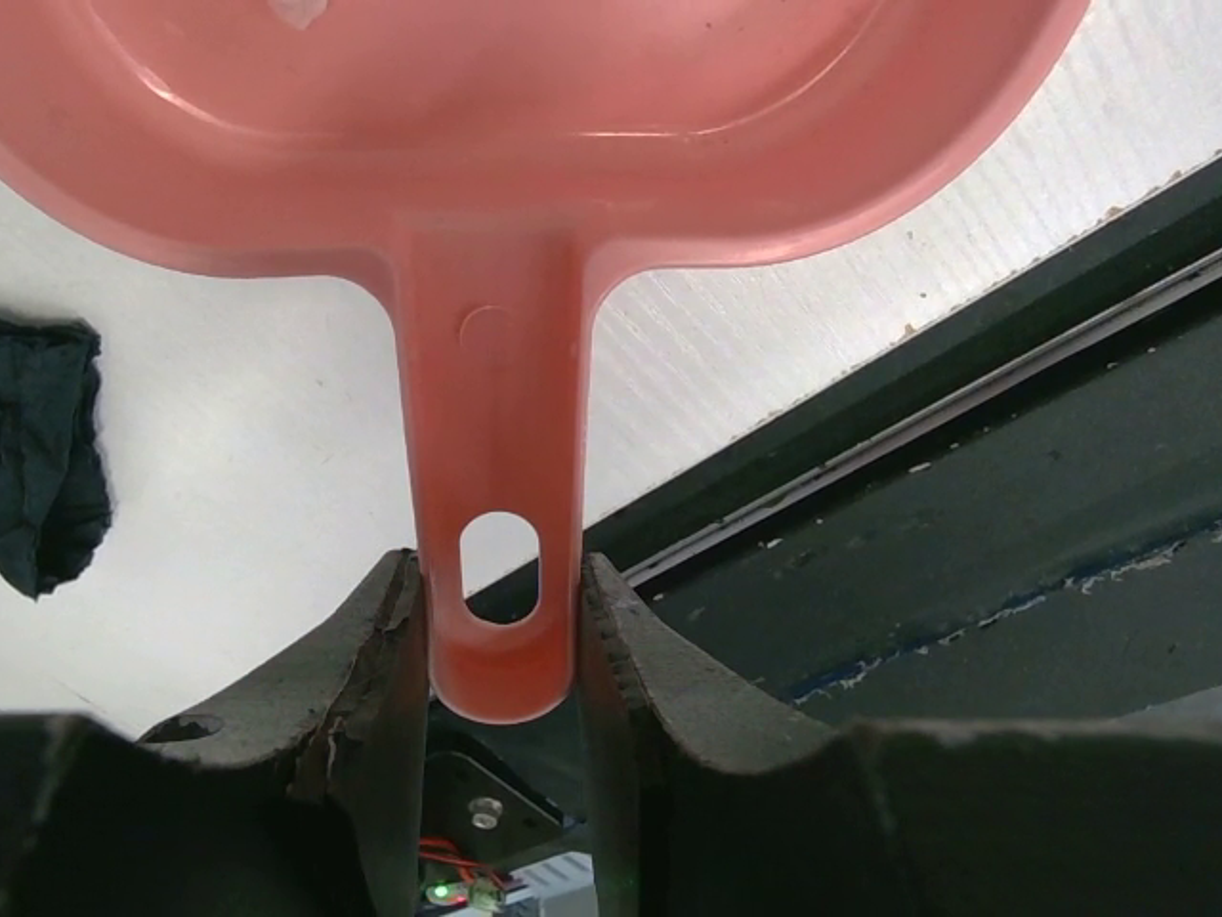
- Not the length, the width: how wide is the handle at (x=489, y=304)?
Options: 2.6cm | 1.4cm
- 2.6cm
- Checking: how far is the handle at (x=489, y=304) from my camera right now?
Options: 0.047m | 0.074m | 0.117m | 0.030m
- 0.117m
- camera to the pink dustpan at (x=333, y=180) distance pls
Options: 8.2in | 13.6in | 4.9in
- 4.9in
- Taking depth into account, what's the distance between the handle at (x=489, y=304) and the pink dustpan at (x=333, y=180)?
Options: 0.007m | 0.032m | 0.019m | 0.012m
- 0.032m
